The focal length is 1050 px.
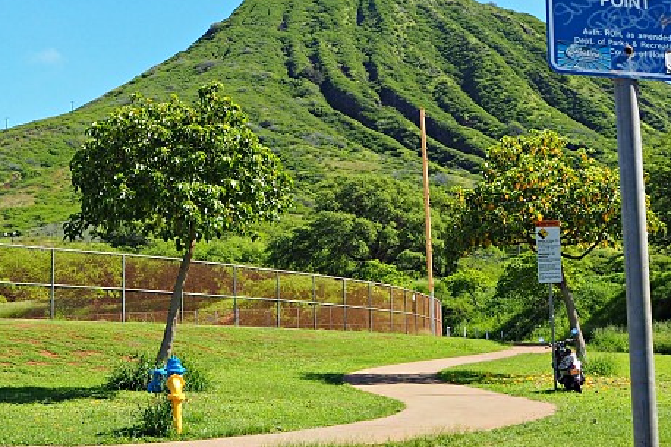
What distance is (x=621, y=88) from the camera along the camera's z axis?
145 inches

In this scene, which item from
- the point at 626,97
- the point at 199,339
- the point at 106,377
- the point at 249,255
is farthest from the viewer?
the point at 249,255

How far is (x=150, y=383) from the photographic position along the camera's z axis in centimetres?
2132

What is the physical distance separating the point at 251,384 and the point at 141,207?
507cm

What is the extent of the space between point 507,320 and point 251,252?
21704 millimetres

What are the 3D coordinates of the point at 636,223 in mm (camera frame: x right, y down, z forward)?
(999, -3, 3595)

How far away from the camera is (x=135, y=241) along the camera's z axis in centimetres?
6537

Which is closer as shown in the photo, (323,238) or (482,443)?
(482,443)

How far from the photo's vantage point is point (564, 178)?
25.5 m

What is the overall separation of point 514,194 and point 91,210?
10035 mm

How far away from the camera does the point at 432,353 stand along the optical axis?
37580mm

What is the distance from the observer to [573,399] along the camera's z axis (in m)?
20.2

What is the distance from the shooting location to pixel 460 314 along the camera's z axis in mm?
62183

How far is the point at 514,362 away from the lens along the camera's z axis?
30.4 m

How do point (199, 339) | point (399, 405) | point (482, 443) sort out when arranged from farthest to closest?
point (199, 339) > point (399, 405) > point (482, 443)

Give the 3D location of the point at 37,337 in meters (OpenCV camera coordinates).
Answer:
(-8.08, 3.10, 28.06)

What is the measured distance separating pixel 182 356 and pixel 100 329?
3.50 metres

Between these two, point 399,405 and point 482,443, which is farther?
point 399,405

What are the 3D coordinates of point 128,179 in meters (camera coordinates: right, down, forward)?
(-4.28, -0.90, 21.35)

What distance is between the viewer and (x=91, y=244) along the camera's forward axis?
57.6m

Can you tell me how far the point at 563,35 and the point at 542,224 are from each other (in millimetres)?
20102

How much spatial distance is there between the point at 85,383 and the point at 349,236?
167ft

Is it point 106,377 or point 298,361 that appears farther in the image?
point 298,361
